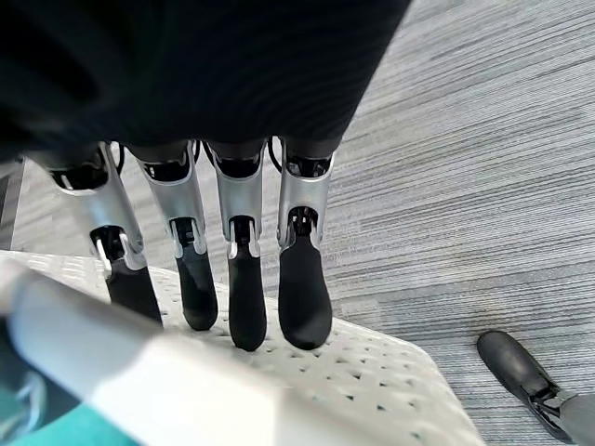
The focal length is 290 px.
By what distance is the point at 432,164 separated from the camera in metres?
0.669

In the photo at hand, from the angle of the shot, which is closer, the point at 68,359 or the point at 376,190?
the point at 68,359

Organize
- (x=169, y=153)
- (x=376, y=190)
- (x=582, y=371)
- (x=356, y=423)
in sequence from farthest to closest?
(x=376, y=190) → (x=582, y=371) → (x=169, y=153) → (x=356, y=423)

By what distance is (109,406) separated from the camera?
7.7 cm

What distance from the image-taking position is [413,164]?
0.689 m

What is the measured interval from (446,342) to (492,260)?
19.0 centimetres

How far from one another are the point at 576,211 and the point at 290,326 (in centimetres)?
69.7

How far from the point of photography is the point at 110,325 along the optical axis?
90 millimetres

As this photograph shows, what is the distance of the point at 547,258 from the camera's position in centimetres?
55.1

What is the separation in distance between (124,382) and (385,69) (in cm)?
87.5

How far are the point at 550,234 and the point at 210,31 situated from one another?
72.4 cm

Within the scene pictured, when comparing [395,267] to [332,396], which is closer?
[332,396]

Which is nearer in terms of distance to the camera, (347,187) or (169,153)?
(169,153)

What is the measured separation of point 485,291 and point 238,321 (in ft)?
2.087

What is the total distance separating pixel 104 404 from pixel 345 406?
0.209ft

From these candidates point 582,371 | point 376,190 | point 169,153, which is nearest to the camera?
point 169,153

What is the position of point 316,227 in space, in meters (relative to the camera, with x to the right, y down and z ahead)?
(0.013, -0.004, 0.109)

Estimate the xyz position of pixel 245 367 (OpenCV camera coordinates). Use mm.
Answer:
(-11, 38, 87)

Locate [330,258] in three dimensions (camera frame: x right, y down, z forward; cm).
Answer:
(12.7, 5.6, 77.2)

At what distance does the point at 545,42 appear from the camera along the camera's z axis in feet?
1.932

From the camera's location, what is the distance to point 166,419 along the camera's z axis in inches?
2.91

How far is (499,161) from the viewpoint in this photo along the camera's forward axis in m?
0.609

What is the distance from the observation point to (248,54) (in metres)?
0.048
